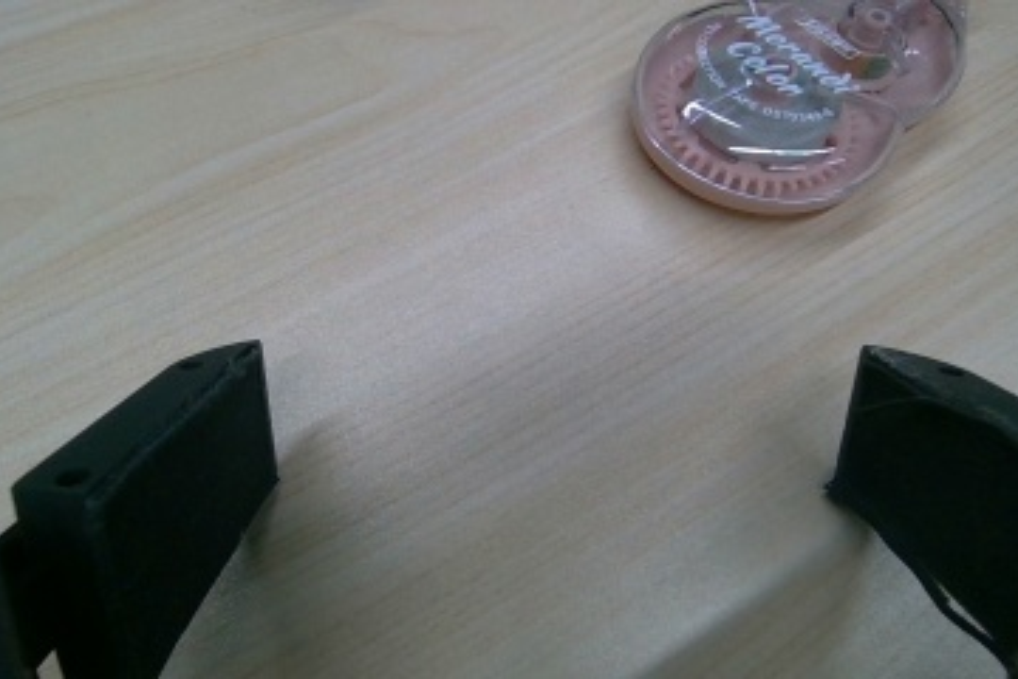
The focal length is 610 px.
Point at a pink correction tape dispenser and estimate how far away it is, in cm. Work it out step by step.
Position in the image: (784, 89)
Endpoints: (634, 107), (931, 107)
Size in pixels = 931 - 634 = 297 px
True size ≈ 5.9 cm
Depth = focal length * true size / size in pixels = 610 * 5.9 / 297 = 12.1 cm
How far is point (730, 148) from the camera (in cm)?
11.6
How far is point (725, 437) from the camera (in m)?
0.099
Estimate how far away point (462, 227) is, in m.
0.119
